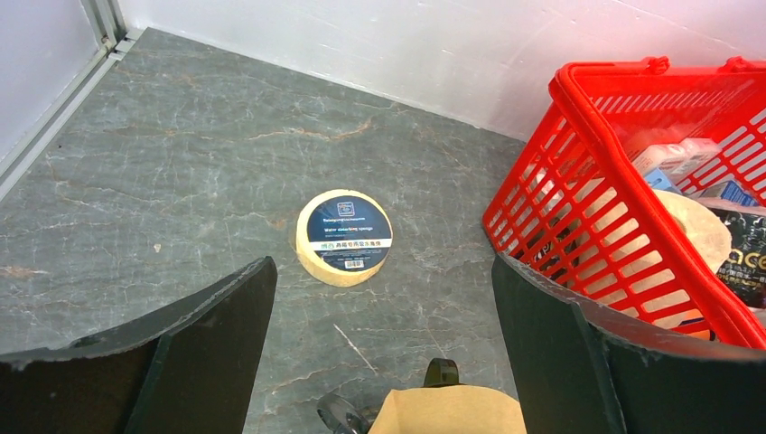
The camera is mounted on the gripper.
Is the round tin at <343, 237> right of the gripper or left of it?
left
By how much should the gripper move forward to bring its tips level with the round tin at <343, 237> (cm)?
17.5
